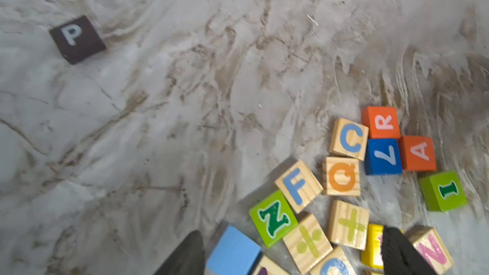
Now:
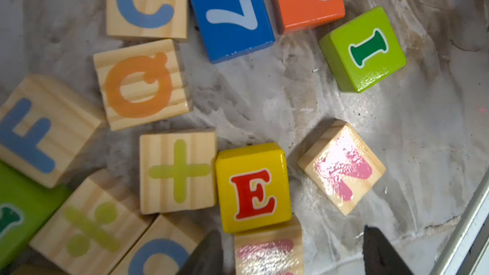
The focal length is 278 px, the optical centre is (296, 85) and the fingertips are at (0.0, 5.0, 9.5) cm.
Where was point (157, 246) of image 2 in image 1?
[335, 262]
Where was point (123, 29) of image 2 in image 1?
[339, 149]
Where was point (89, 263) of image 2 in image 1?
[304, 259]
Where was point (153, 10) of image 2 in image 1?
[353, 144]
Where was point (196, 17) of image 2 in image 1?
[368, 152]
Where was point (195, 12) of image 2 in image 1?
[368, 150]
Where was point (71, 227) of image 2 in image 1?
[301, 236]
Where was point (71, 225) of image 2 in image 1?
[301, 235]
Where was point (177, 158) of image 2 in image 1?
[352, 217]
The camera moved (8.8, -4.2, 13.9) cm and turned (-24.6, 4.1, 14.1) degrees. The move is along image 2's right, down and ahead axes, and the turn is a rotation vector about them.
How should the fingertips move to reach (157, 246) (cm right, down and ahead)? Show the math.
In image 1: (335, 262)
Lens distortion: small
Without the rotation = (335, 262) rotated by (24.6, -4.1, -14.1) degrees = (333, 114)
Disparity in x = 333 - 157 = 176 px
Pixels from centre = 333 - 296 = 37 px
Depth = (focal length · move right - pixels from centre · move ahead) / disparity = (278 · 8.8 - 37 · 13.9) / 176 = (2446.4 - 514.3) / 176 = 1932.1 / 176 = 11.0 cm
Right of the camera ≈ -5.5 cm
Down from the camera ≈ 5.9 cm
From the fingertips = (right, down, depth) - fingertips = (-5.5, 5.9, 11.0) - (0.0, 5.0, 9.5) = (-5.5, 0.9, 1.5) cm
If I closed now, would that point be between the fingertips? no
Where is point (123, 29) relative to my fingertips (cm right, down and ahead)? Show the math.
In image 1: (339, 149)
Lens distortion: small
Without the rotation = (339, 149) rotated by (24.6, -4.1, -14.1) degrees = (318, 19)
Disparity in x = 318 - 123 = 195 px
Pixels from centre = 318 - 296 = 22 px
Depth = (focal length · move right - pixels from centre · move ahead) / disparity = (278 · 8.8 - 22 · 13.9) / 195 = (2446.4 - 305.8) / 195 = 2140.6 / 195 = 11.0 cm
Right of the camera = (x - centre x) · depth / focal length = (123 - 296) · 11.0 / 278 = -6.8 cm
Down from the camera = (y - centre y) · depth / focal length = (29 - 85) · 11.0 / 278 = -2.2 cm
From the fingertips = (right, down, depth) - fingertips = (-6.8, -2.2, 11.0) - (0.0, 5.0, 9.5) = (-6.8, -7.2, 1.5) cm
If I closed now, would that point be between the fingertips? no
